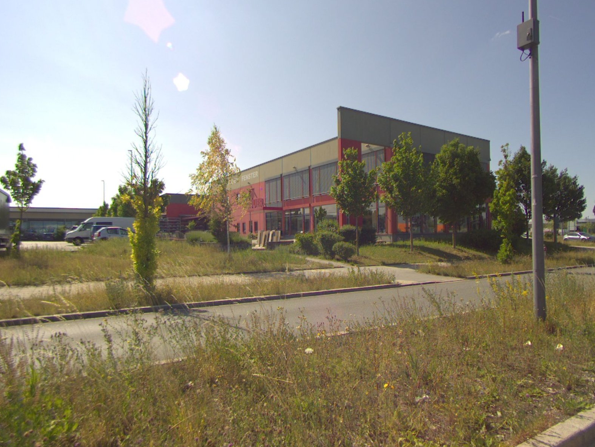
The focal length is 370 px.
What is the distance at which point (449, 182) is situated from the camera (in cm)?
2790

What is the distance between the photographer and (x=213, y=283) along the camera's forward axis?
1044 cm

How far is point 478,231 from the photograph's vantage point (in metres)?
31.4

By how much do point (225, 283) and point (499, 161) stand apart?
621 inches

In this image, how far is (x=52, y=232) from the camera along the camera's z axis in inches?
3023

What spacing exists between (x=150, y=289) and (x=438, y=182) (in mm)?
23646

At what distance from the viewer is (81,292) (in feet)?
27.5

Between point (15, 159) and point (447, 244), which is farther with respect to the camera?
point (447, 244)

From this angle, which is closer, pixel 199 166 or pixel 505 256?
pixel 199 166

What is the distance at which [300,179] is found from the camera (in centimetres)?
4743

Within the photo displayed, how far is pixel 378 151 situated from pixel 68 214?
7099cm

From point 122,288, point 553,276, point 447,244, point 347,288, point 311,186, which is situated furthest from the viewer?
point 311,186

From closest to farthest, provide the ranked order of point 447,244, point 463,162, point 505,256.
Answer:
point 505,256 → point 463,162 → point 447,244

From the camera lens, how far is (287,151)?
50.2 metres

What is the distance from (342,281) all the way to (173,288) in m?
5.34

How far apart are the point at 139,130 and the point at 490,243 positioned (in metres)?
29.0

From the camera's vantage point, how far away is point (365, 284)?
38.1 feet

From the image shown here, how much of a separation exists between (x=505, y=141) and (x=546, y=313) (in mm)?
16580

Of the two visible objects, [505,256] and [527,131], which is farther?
[505,256]

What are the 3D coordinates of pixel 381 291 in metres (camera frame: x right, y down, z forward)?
(2.33, 1.82, 10.38)

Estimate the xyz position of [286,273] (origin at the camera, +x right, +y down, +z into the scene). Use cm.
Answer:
(-40, 172, 1334)

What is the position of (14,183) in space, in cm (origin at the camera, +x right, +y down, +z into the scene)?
(-1313, -179, 1686)

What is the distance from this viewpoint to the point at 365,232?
3085cm
